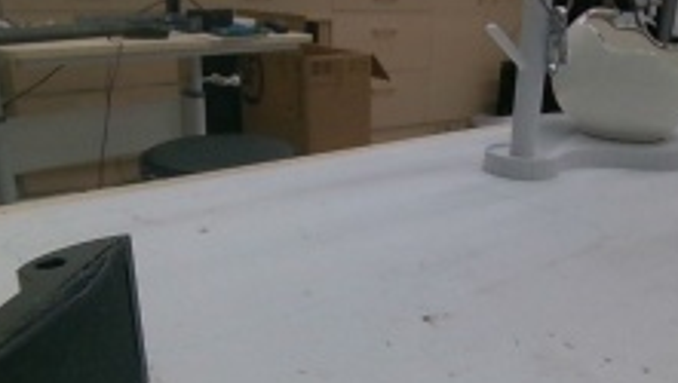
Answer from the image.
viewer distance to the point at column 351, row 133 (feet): 7.8
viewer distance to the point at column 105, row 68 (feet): 6.2
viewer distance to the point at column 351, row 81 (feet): 7.6
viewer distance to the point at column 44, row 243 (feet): 1.2
